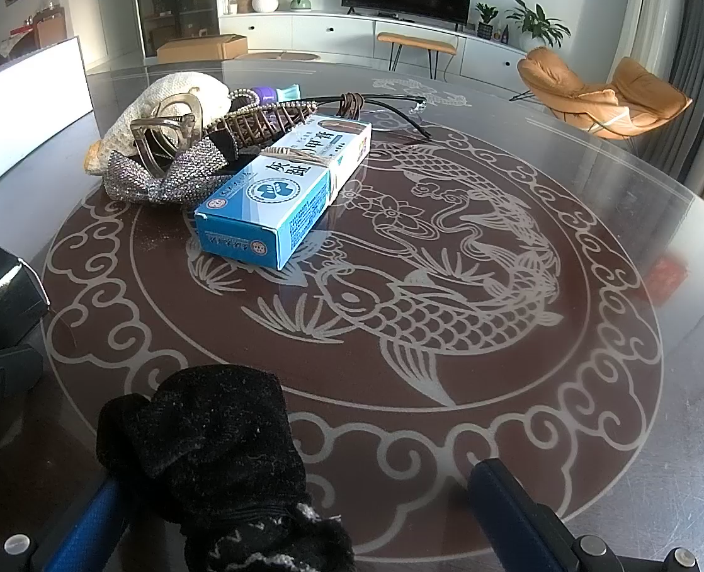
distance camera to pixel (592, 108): 140 cm
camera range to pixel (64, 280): 15 cm
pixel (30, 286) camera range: 12 cm
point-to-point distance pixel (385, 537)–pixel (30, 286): 17 cm
